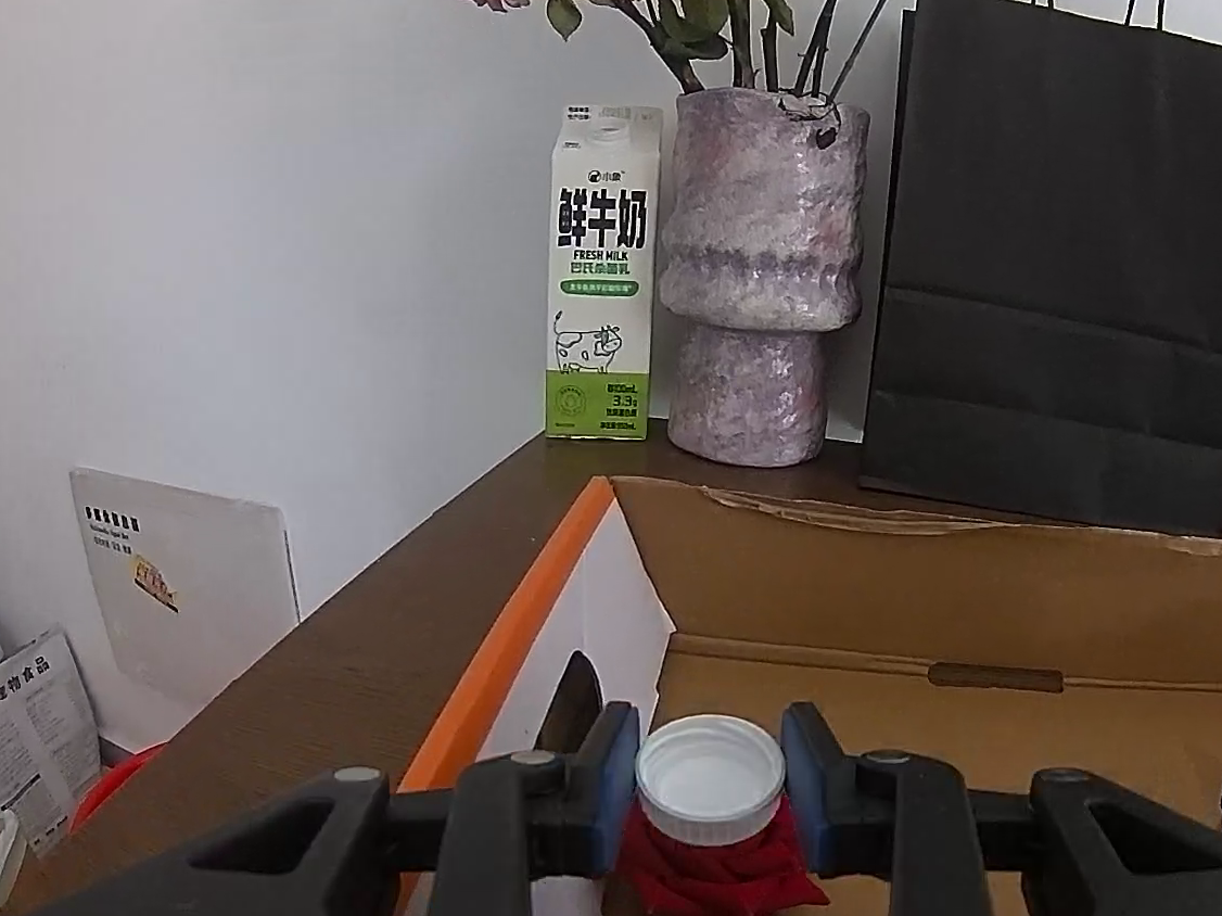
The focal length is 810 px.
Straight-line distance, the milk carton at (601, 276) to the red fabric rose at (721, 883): 0.430m.
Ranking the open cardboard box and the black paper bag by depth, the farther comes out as the black paper bag.
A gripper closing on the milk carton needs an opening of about 0.071m.
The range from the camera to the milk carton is 0.522m.
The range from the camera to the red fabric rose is 0.183m.
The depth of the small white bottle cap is 0.132m.
